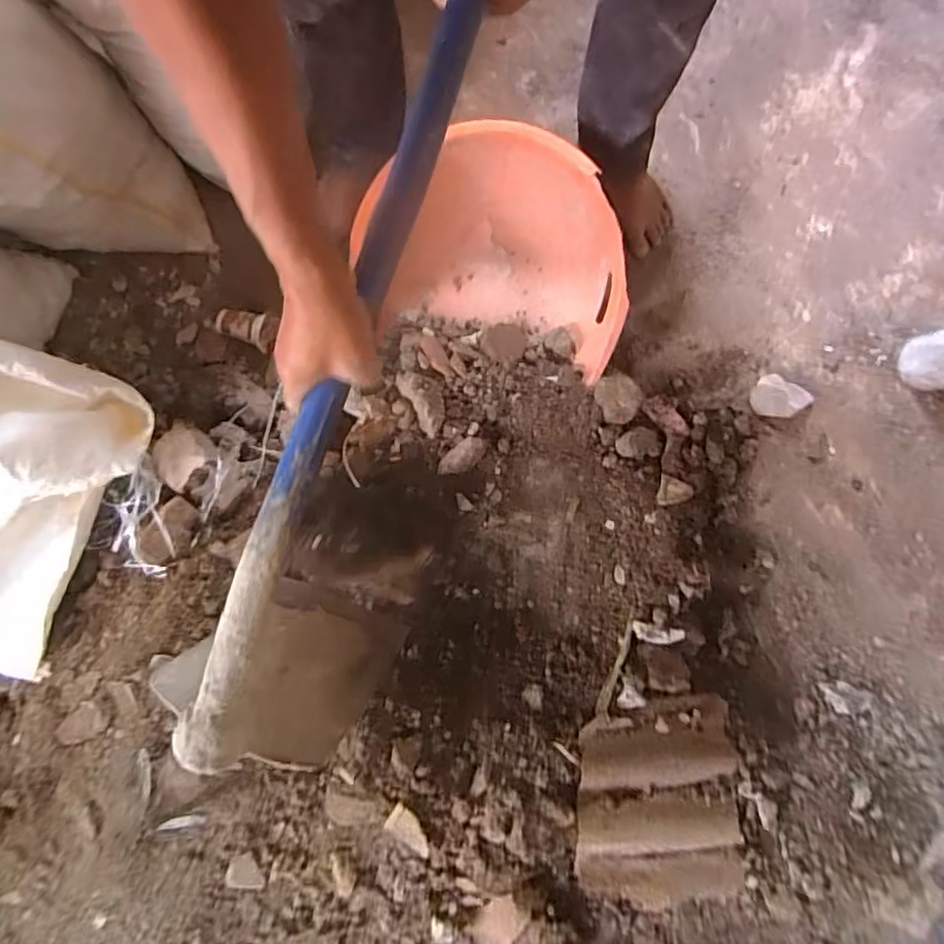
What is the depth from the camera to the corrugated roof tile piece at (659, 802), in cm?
79.7
